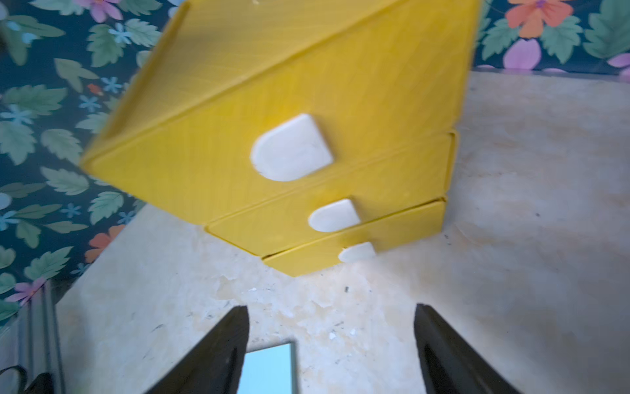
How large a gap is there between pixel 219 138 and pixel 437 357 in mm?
119

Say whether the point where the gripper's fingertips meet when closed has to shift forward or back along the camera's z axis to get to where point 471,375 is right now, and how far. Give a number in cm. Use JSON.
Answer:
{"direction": "back", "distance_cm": 3.7}

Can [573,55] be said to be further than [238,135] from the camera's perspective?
Yes

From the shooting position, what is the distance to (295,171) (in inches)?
4.60

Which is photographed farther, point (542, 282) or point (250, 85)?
point (542, 282)

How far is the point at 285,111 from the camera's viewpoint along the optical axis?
0.327 ft

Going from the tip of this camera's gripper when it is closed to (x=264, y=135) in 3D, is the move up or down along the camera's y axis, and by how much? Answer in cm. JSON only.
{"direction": "up", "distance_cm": 7.6}

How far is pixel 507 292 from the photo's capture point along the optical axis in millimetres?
204

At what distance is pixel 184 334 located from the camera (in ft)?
0.974

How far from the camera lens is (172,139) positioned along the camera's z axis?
10.0 cm

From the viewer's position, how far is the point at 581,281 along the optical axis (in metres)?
0.190

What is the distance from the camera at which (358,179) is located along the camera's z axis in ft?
0.477

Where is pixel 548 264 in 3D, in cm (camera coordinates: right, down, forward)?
(20.7, 6.3, 20.3)

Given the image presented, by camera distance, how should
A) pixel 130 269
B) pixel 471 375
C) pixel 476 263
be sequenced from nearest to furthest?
pixel 471 375
pixel 476 263
pixel 130 269

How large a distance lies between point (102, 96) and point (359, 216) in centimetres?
57.8

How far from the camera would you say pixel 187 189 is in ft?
0.410

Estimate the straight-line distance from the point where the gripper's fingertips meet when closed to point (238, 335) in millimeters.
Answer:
36

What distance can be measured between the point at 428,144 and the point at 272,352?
246 millimetres

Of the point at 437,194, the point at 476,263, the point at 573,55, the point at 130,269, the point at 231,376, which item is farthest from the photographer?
the point at 130,269

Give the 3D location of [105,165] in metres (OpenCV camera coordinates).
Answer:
(-0.103, -0.012, 0.103)

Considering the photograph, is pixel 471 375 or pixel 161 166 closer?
pixel 471 375

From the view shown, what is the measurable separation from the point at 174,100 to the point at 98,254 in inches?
25.58

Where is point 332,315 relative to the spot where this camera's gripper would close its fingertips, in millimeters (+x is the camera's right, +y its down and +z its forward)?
(8, 77, 149)

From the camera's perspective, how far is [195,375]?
0.066 m

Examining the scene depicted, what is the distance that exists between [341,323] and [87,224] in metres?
0.605

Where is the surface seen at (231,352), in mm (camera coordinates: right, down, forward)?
(-36, 58, 86)

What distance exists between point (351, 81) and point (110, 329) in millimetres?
499
